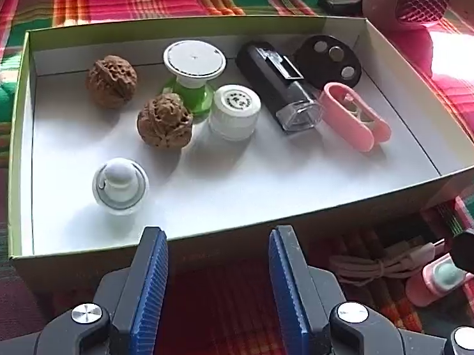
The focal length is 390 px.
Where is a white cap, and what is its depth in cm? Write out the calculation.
Position in the image: (236, 112)
Endpoints: (229, 140), (240, 85)
Size in the image = √((240 − 229)² + (140 − 85)²) = 56 px
Physical size ≈ 3.1 cm
Depth = focal length × physical size / size in the image = 390 × 3.1 / 56 = 21.6 cm
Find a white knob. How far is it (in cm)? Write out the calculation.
Position in the image: (119, 186)
Endpoints: (102, 166), (138, 202)
Size in the image = √((138 − 102)² + (202 − 166)²) = 51 px
Physical size ≈ 2.3 cm
Depth = focal length × physical size / size in the image = 390 × 2.3 / 51 = 17.6 cm
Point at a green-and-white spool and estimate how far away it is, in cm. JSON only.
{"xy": [194, 68], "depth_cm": 20.6}
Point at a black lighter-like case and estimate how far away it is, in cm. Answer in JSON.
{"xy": [276, 87], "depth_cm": 22.7}
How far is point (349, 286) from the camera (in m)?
0.166
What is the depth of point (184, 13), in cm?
31.4
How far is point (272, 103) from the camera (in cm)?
23.2
